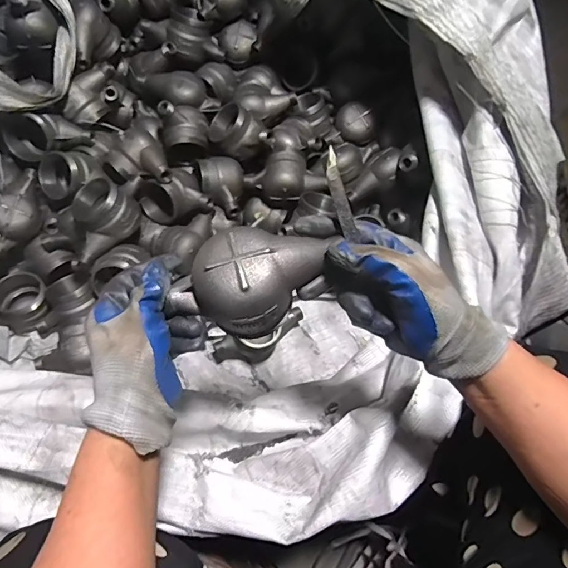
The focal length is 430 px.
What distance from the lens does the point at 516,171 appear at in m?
0.58

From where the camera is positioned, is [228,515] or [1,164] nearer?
[228,515]

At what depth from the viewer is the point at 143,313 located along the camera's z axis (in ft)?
1.01

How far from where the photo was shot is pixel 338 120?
2.698ft

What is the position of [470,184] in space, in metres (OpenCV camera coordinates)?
(0.254, -0.136, 0.599)

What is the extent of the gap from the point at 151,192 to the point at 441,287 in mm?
571

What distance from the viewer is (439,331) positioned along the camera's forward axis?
32.1 cm

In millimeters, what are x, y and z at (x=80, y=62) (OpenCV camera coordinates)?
(-340, -370, 714)

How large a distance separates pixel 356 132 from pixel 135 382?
2.198 feet

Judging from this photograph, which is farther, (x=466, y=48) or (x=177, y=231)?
(x=177, y=231)

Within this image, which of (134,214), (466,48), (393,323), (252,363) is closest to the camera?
(393,323)

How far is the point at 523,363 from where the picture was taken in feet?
1.03

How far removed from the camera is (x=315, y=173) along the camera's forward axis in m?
0.79

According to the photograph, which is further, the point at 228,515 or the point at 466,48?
the point at 466,48

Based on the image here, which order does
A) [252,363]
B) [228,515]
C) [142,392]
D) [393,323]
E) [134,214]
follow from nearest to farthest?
[142,392]
[393,323]
[228,515]
[134,214]
[252,363]

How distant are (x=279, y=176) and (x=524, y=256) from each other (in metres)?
0.40

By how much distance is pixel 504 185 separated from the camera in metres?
0.57

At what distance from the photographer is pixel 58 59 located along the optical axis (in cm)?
69.5

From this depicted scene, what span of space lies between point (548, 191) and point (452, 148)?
134 mm

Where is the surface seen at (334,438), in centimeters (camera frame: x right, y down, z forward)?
(5.6, 17.0, 47.6)

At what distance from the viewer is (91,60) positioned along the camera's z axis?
2.407 feet

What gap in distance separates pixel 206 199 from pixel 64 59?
0.32m

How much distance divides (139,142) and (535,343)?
885mm
